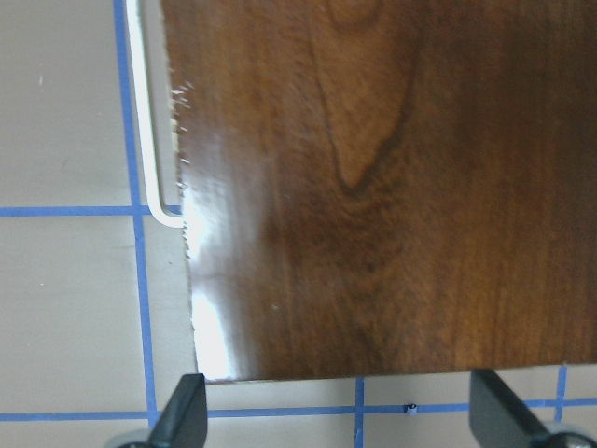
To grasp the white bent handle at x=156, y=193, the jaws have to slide left.
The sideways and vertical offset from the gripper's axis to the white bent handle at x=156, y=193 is 15.3 cm left and 5.9 cm up.
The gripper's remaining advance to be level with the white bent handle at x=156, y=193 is 26.0 cm.
